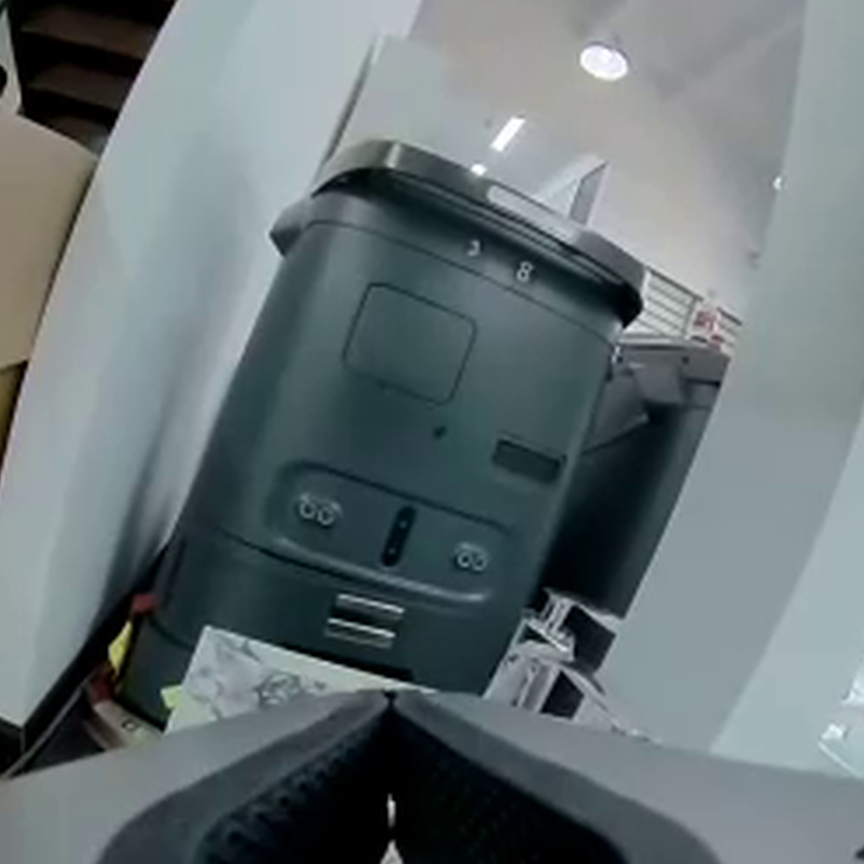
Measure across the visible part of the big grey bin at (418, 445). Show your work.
True size ~ 53.1 cm
Opposite edges: (220, 410), (559, 532)
Apparent size = sqrt((559 - 220)**2 + (532 - 410)**2) = 360 px
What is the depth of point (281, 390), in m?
0.691
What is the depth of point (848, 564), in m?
0.462
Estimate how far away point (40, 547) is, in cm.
58.6
